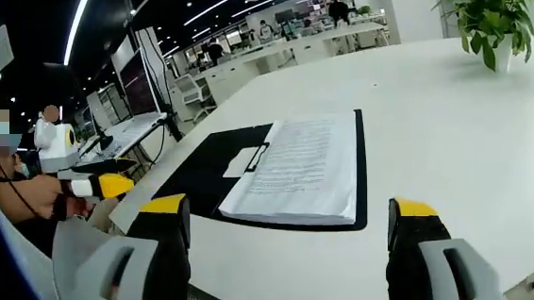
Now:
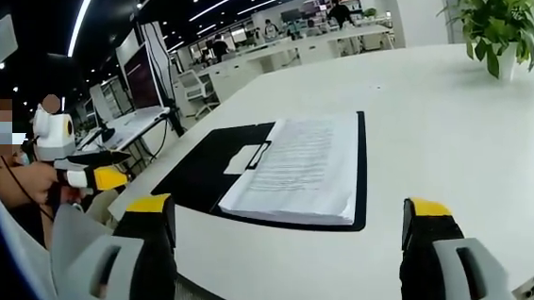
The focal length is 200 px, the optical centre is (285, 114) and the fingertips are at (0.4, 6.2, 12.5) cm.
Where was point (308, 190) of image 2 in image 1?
[308, 190]
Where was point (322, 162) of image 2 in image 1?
[320, 162]
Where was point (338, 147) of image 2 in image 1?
[336, 146]
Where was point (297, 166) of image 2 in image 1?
[296, 167]
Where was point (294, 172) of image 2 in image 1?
[293, 173]
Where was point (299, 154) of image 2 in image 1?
[297, 154]
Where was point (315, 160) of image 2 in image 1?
[314, 161]
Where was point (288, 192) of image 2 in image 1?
[287, 194]
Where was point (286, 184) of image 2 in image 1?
[285, 185]
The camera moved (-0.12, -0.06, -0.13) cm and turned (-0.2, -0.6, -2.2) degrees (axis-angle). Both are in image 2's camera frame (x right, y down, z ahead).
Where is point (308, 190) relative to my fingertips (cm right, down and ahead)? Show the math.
Same point in image 1: (308, 190)
Lens distortion: small
Without the rotation = (308, 190) rotated by (0.2, 0.6, 2.2) degrees = (307, 190)
Shift in x = 307 - 308 = -1 px, too small to triangulate
Depth by eye ≈ 28.1 cm
Right of the camera ≈ 3.5 cm
Down from the camera ≈ 11.2 cm
Offset = (right, down, depth) - fingertips = (3.5, 11.2, 28.1) - (0.4, 6.2, 12.5) = (3.1, 5.0, 15.6) cm
Between the fingers? no
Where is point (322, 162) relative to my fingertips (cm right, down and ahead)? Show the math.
Same point in image 1: (320, 162)
Lens distortion: small
Without the rotation = (320, 162) rotated by (0.2, 0.6, 2.2) degrees = (320, 163)
Shift in x = 320 - 322 = -2 px, too small to triangulate
Depth by eye ≈ 33.1 cm
Right of the camera ≈ 6.3 cm
Down from the camera ≈ 8.2 cm
Offset = (right, down, depth) - fingertips = (6.3, 8.2, 33.1) - (0.4, 6.2, 12.5) = (5.9, 2.0, 20.6) cm
Between the fingers? no
